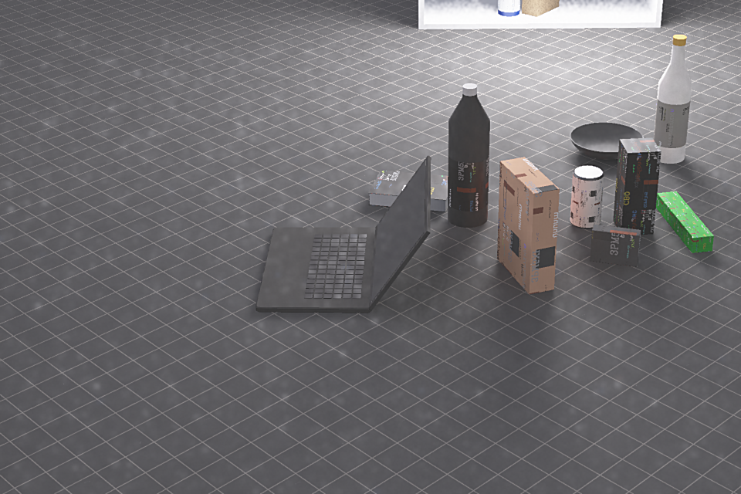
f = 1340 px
- Depth reading at the laptop at (x=346, y=258), in feet? Round it. Reply in plain English.
- Approximately 9 ft.
- Report the depth value at the can at (x=587, y=197). I need it in feet. Round it. Reply in plain English.
- Somewhere near 9 ft.
- How far back from the box at (x=527, y=225) is pixel (x=589, y=153) along the optical axis, in feet? Round it. Reply in plain English.
- About 2 ft further away.
- what depth is pixel (x=616, y=140) at
I need it in feet. Round it. Reply in plain English.
- 11 ft, roughly.
- Quick check: how far is the can at (x=587, y=197) from the laptop at (x=346, y=258), in feet? Round it. Reply in plain English.
- roughly 2 ft
- What's the distance to pixel (x=131, y=375) from the camera position, in feet? Round it. Reply in plain English.
- Close to 8 ft.
- Depth of pixel (x=194, y=305) from the viewer, in feet? Round it. Reply in plain English.
- Its depth is about 9 ft.
- distance the box at (x=527, y=225) and pixel (x=194, y=305)
I need it in feet. Round it. Reply in plain English.
- Roughly 2 ft in a straight line.
